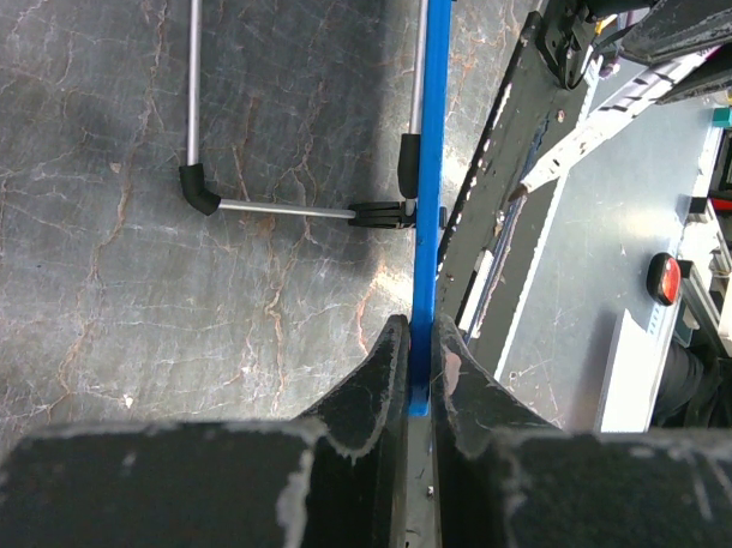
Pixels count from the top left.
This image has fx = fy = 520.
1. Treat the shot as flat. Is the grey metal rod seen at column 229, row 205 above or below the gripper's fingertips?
above
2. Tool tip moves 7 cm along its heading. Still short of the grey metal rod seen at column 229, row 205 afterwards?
yes
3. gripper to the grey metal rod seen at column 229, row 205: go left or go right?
left
